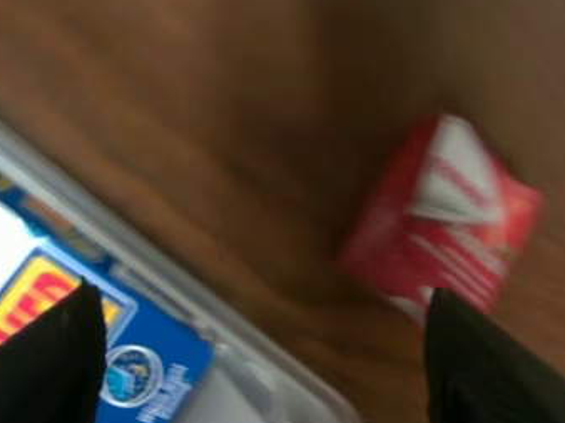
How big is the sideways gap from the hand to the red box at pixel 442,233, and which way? right: 7.9 cm
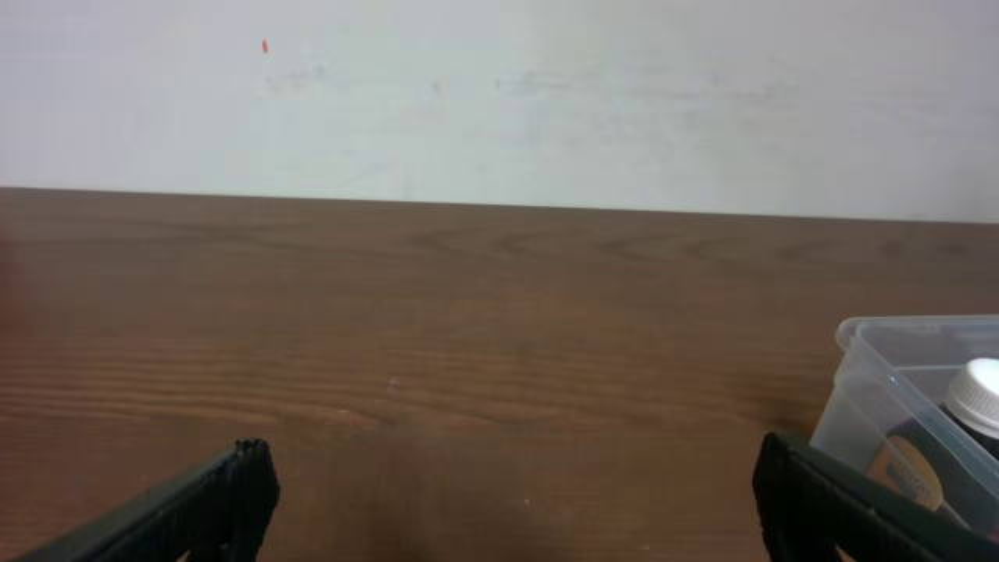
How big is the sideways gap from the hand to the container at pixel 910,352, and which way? right: 22.6 cm
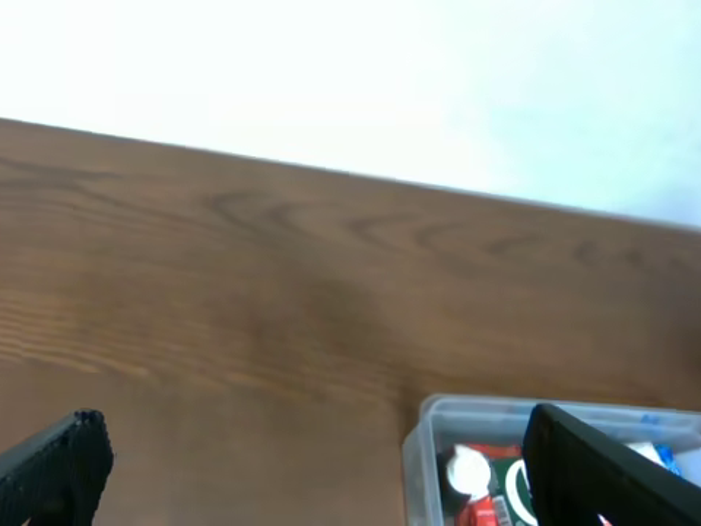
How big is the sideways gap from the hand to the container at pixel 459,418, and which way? right: 14.4 cm
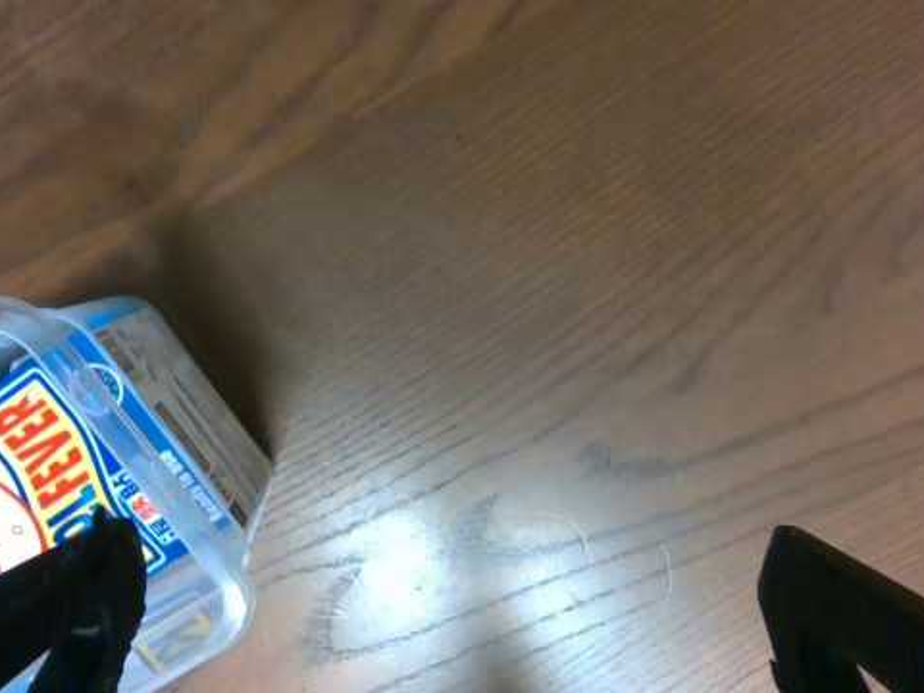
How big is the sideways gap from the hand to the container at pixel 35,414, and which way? left: 15.3 cm
